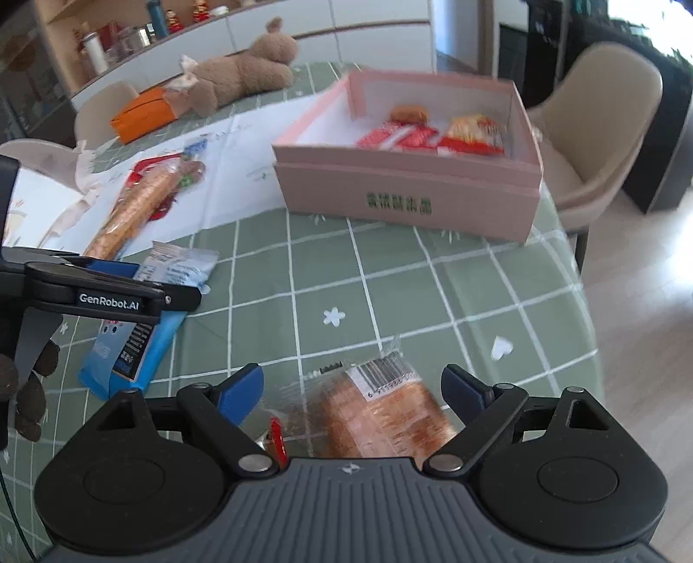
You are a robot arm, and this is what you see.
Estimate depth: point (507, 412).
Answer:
7.3 cm
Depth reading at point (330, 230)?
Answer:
25.5 cm
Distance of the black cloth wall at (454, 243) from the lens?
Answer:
Can't see any black cloth wall
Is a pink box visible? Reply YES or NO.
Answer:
YES
